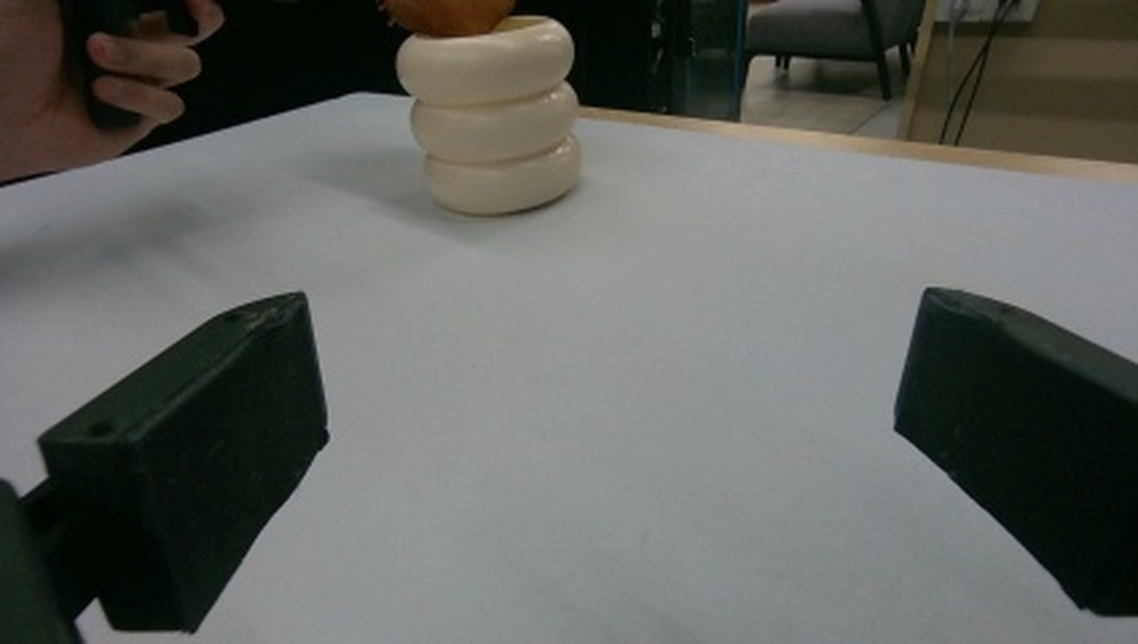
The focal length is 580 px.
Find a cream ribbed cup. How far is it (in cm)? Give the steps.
Location: (495, 114)
Edges: (411, 133), (577, 103)
Apparent size = √((577 - 411)² + (133 - 103)²) = 169 px
Real size ≈ 10.0 cm
Distance from the camera = focal length × real size / apparent size = 580 × 10.0 / 169 = 34.3 cm
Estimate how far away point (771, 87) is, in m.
3.383
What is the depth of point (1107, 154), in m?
1.139
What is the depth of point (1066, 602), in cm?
13.5
